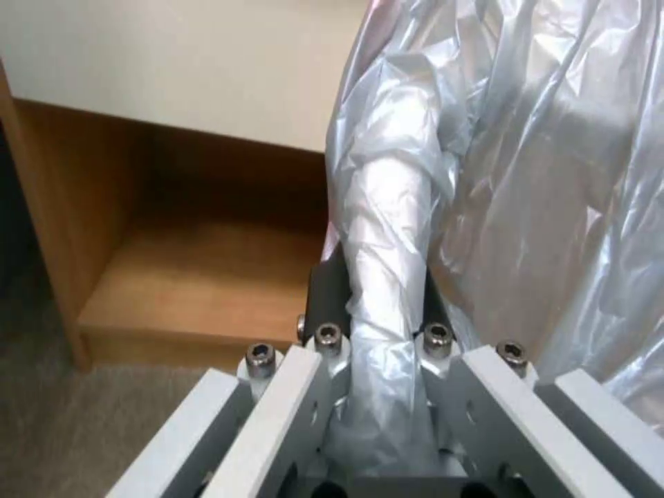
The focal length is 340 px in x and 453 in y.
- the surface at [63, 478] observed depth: 35.7 cm
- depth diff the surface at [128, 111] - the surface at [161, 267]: -18.8 cm
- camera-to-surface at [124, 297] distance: 43.4 cm
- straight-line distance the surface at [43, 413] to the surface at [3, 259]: 18.2 cm
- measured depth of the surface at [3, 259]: 45.1 cm
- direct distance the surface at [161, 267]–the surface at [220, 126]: 24.8 cm
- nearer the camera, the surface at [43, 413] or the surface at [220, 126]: the surface at [220, 126]
